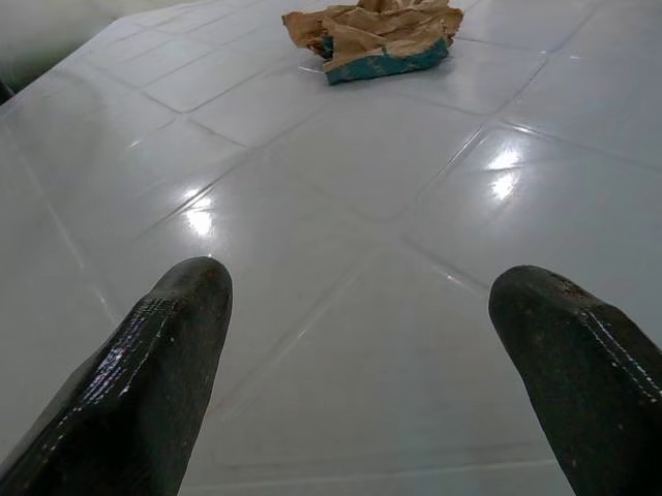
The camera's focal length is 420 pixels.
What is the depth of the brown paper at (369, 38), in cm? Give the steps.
Real size ≈ 12.7 cm
Edges: (307, 48), (460, 24)
Size in the image = sqrt((460 - 307)^2 + (48 - 24)^2) = 155 px
Depth = focal length * real size / size in the image = 420 * 12.7 / 155 = 34.4 cm
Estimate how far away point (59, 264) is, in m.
0.211
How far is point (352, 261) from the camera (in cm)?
17.4
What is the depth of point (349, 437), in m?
0.119
